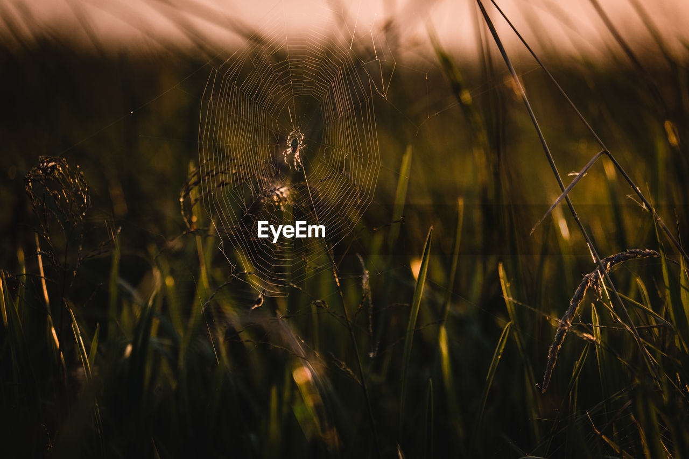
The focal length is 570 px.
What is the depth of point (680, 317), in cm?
57.1
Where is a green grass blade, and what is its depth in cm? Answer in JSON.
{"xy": [412, 327], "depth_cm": 60.9}
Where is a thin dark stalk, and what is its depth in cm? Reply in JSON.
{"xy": [356, 354], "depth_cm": 49.7}
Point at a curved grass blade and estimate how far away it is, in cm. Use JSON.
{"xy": [492, 373], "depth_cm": 58.9}
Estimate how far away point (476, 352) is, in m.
0.801
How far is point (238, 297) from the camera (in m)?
0.865
